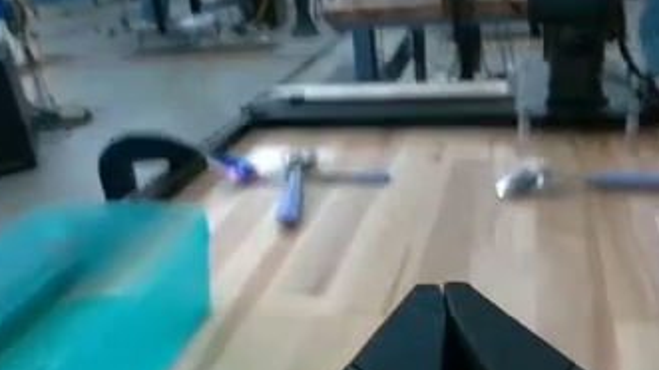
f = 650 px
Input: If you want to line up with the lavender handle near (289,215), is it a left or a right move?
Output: left
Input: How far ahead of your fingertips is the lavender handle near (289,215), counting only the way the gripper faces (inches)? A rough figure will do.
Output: 16
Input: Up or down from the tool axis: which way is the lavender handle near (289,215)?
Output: down
